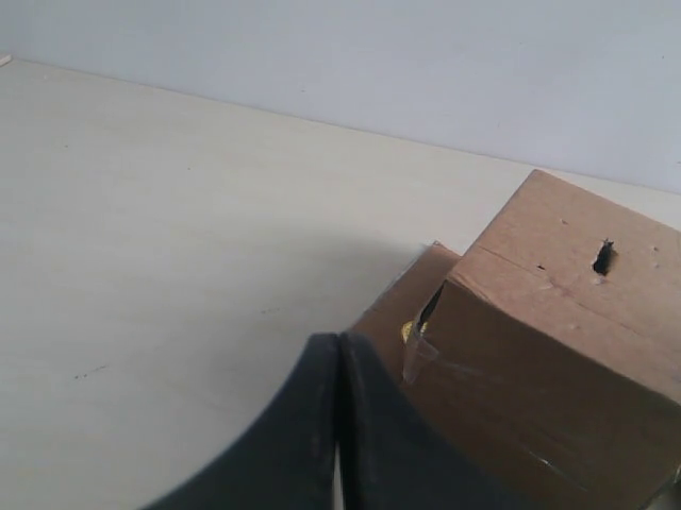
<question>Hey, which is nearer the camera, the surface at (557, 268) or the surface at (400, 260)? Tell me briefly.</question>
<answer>The surface at (557, 268) is closest.</answer>
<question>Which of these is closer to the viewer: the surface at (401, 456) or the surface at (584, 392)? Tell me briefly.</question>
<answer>The surface at (401, 456) is nearer the lens.</answer>
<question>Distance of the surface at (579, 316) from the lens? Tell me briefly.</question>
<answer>Depth: 27.4 centimetres.</answer>
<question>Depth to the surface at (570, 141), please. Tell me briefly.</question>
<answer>68.8 centimetres.</answer>
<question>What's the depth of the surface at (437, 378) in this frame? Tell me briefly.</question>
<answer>It's 29.6 centimetres away.</answer>
